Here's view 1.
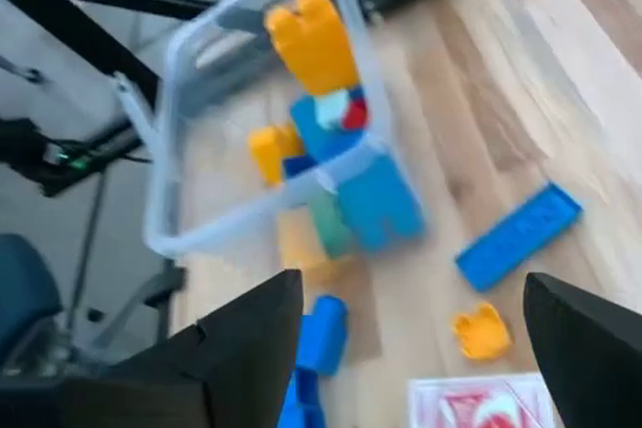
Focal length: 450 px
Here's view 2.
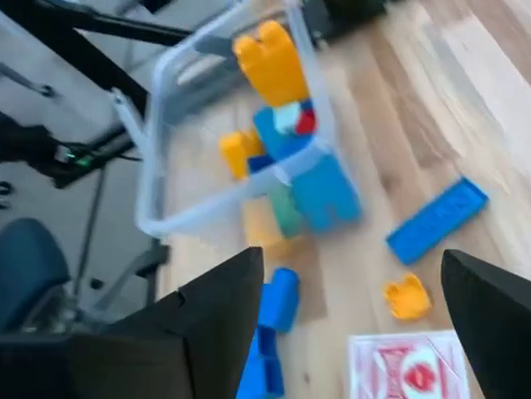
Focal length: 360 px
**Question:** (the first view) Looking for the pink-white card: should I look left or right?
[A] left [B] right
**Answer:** B

